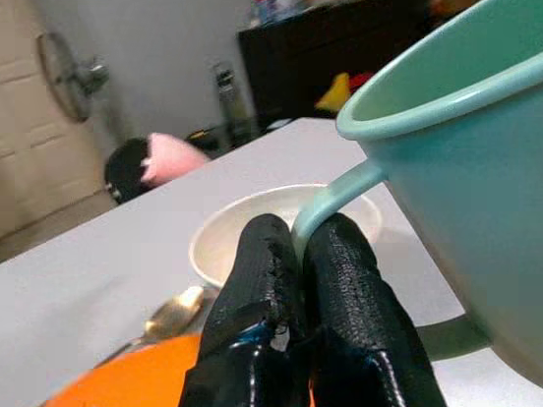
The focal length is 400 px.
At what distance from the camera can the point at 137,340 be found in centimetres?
35.7

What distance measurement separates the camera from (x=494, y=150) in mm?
66

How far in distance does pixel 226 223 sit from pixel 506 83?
351 mm

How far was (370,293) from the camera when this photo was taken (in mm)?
66

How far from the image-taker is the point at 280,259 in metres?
0.074

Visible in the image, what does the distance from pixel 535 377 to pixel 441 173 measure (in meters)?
0.063

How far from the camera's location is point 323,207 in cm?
8.5

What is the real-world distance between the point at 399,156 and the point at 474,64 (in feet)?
0.236

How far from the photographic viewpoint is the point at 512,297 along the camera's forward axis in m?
0.082

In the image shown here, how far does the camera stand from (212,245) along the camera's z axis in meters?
0.378

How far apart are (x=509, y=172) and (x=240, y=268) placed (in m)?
0.049

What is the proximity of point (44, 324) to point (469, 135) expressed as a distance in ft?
1.560

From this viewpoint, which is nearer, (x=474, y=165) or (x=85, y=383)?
(x=474, y=165)

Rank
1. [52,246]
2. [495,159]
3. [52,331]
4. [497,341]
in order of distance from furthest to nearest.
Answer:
[52,246]
[52,331]
[497,341]
[495,159]

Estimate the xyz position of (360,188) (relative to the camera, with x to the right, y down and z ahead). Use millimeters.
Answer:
(19, -3, 87)

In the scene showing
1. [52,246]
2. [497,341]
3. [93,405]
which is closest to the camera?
[497,341]

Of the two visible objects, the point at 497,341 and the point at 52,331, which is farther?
the point at 52,331

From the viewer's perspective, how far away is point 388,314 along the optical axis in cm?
6.3

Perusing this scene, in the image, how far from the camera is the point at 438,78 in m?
0.127

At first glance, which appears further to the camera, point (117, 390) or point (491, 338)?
point (117, 390)

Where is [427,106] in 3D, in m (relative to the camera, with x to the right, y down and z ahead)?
(0.026, -0.016, 0.066)

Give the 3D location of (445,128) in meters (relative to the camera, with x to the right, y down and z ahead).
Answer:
(0.029, -0.013, 0.067)
